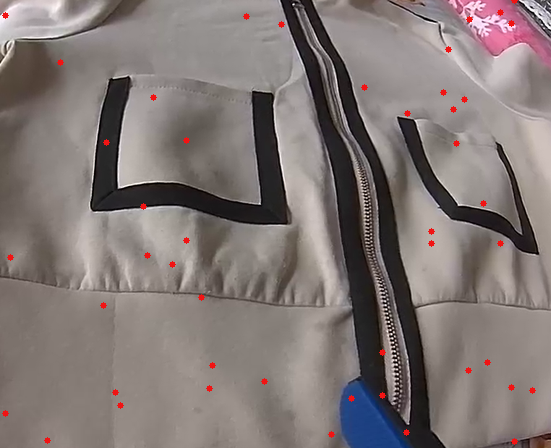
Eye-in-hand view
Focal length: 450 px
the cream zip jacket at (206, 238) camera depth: 22.8 centimetres
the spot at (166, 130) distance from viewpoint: 25.9 centimetres
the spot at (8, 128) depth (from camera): 22.9 centimetres
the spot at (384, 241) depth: 25.8 centimetres
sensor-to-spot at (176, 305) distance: 20.3 centimetres
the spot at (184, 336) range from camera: 19.5 centimetres
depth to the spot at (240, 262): 22.5 centimetres
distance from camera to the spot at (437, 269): 25.8 centimetres
